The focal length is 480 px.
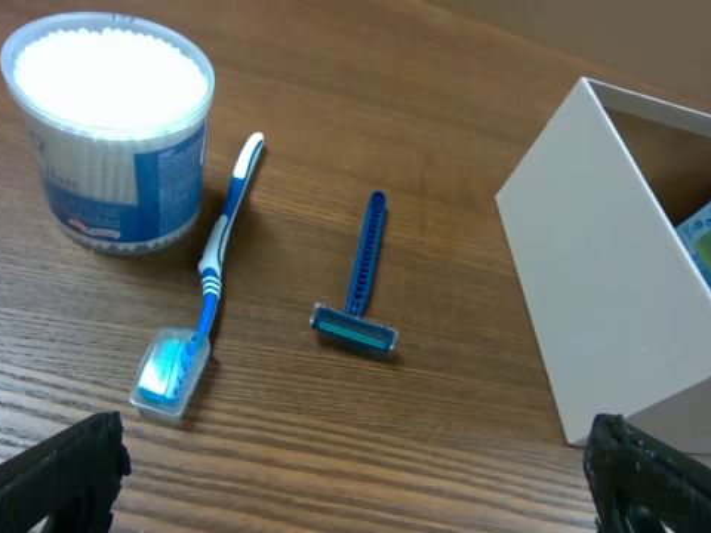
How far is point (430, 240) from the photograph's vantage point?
311 mm

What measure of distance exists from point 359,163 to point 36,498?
0.290 meters

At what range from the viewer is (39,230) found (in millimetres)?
233

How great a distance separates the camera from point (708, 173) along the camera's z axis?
1.080ft

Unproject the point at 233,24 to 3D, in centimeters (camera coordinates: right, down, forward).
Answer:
(-10.1, -20.1, 39.7)

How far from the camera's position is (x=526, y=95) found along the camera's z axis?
480 millimetres

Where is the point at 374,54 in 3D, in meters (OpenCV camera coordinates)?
(0.017, -0.194, 0.437)

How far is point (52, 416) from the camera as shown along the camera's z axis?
0.614 feet

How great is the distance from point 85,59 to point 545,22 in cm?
52.6

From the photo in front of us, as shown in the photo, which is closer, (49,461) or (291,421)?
(49,461)

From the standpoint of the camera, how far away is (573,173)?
0.277 meters

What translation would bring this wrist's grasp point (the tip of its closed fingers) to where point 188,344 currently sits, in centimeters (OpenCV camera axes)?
(-7.2, 0.0, 11.2)

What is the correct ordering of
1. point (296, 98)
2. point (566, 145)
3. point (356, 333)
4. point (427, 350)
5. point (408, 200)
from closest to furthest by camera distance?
point (356, 333) < point (427, 350) < point (566, 145) < point (408, 200) < point (296, 98)

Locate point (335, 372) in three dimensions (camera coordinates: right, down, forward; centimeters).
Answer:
(-1.0, 5.2, 23.5)

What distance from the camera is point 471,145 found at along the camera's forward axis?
0.393m

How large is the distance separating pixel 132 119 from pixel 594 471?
0.192 m

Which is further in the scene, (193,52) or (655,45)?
(655,45)

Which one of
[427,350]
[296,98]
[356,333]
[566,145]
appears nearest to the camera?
[356,333]

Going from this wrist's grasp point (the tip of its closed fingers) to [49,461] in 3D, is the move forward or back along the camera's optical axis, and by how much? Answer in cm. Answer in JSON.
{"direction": "back", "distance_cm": 2.2}

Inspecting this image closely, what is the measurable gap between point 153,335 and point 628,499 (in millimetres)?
196

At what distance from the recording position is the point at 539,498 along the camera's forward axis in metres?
0.227

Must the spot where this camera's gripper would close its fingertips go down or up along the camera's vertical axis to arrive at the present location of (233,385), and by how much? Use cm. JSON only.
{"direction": "down", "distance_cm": 2.0}

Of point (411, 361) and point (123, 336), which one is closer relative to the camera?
point (123, 336)

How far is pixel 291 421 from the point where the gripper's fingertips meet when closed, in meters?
0.127

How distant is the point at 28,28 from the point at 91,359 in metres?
0.139

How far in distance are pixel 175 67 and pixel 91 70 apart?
1.36 inches

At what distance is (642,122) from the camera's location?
301 millimetres
